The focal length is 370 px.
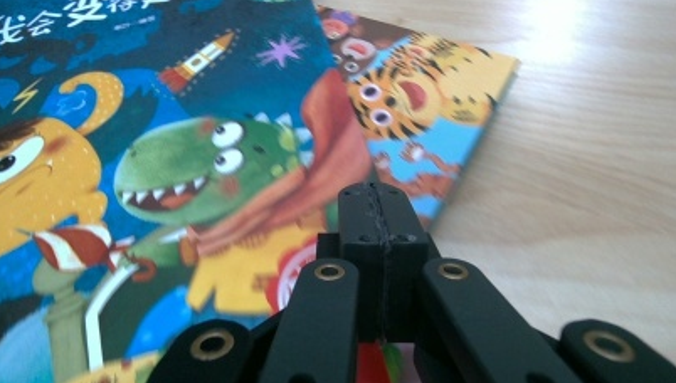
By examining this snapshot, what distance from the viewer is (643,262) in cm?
12.6

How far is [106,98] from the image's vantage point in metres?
0.166

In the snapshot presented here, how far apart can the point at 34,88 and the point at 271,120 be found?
0.421ft

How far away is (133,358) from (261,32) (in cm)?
14.6

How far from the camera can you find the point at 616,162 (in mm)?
147

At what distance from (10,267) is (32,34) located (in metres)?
0.150

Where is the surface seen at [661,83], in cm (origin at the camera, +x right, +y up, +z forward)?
(14.6, 4.9, 16.4)

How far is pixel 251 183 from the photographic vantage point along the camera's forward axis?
130mm

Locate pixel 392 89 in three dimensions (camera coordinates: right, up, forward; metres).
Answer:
(0.023, 0.044, 0.157)

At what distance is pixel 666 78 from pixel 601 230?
90mm

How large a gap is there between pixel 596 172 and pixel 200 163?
0.156 m

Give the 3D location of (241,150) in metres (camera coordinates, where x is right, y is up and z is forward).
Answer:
(-0.037, 0.016, 0.139)

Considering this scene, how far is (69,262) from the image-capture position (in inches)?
4.86

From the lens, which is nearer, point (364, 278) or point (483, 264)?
point (364, 278)

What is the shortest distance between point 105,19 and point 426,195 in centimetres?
20.2

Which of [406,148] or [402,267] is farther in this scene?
[406,148]

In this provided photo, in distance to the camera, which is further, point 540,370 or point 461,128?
point 461,128

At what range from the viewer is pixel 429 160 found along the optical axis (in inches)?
5.35

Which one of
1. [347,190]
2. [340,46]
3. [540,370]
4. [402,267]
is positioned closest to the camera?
[540,370]

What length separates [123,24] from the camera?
197 millimetres

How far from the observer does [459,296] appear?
63 mm

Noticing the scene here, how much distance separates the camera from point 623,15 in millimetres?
189

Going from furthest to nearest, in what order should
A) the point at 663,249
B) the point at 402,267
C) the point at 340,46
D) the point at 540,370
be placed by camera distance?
the point at 340,46
the point at 663,249
the point at 402,267
the point at 540,370
